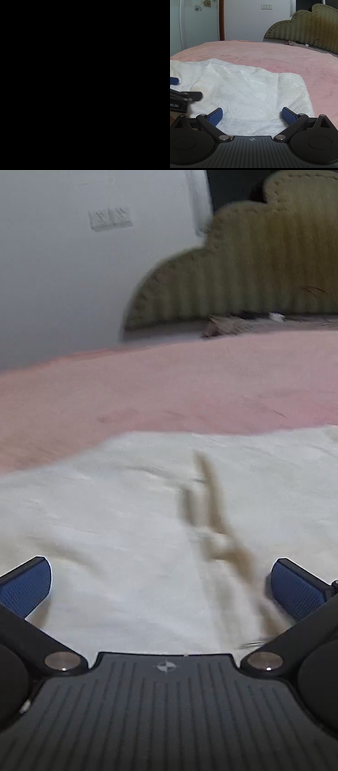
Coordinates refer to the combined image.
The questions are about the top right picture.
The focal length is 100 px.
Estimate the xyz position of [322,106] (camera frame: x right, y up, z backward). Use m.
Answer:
(0.153, -0.048, -0.170)

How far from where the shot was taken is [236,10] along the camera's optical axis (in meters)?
1.253

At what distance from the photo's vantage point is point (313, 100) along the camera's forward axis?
186mm

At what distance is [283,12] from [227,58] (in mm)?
1318

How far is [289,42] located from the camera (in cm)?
122.4

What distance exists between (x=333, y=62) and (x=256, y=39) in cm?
123.6

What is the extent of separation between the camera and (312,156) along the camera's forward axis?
0.114 ft

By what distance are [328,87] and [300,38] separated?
1.264 meters

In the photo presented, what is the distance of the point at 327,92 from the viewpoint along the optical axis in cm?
21.4

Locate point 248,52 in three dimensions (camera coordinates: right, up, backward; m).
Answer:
(-0.030, 0.170, -0.498)

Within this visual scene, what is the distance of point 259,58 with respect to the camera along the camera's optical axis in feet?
1.378

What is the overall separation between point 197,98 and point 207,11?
152.8 centimetres

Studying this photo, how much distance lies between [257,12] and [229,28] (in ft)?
1.790

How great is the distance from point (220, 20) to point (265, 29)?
0.802 meters

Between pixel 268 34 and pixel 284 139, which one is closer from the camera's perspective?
pixel 284 139

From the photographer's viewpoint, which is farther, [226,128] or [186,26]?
[186,26]

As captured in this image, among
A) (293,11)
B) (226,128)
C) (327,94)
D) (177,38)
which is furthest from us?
(293,11)

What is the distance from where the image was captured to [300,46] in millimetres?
1044

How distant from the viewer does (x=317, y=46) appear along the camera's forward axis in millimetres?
1171

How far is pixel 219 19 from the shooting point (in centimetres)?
132.9

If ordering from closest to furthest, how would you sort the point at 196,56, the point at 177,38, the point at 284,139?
the point at 284,139 → the point at 196,56 → the point at 177,38

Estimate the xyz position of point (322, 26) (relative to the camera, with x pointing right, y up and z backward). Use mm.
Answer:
(1017, 877, -977)
